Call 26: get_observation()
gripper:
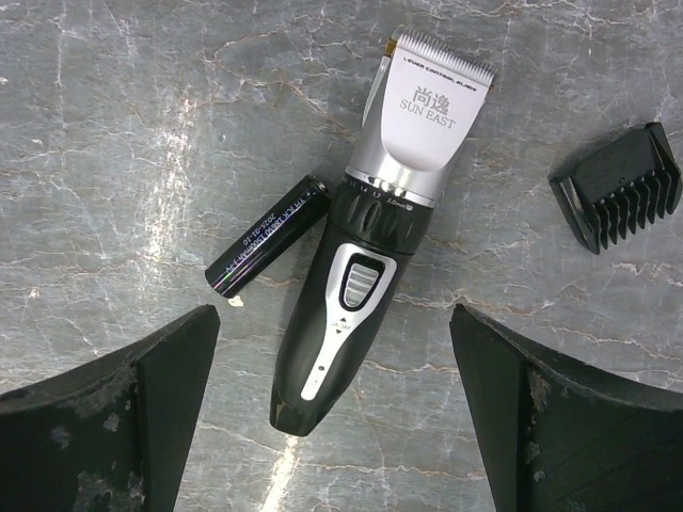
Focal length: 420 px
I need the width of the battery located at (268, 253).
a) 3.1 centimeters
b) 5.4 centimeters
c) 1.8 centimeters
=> c)
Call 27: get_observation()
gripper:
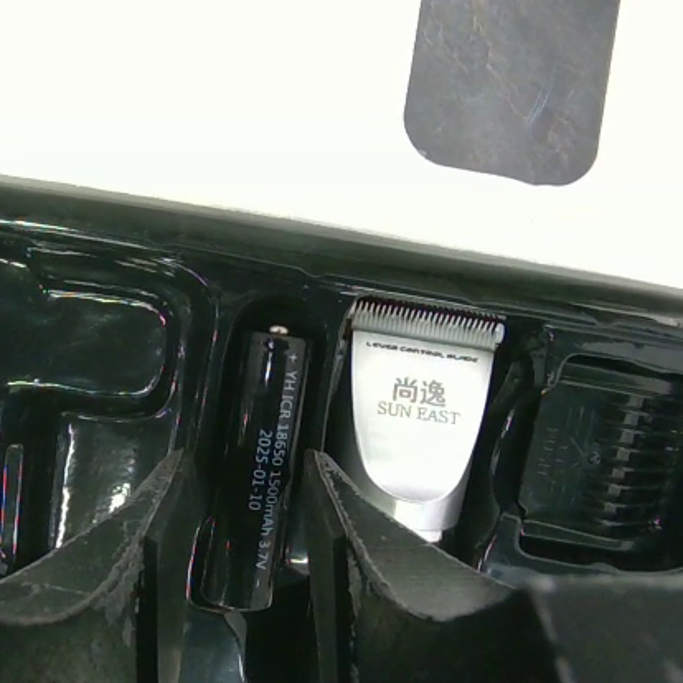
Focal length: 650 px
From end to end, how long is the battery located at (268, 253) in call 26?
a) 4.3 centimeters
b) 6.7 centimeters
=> b)
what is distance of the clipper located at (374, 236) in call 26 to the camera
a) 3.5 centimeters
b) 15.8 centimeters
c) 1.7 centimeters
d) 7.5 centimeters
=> b)
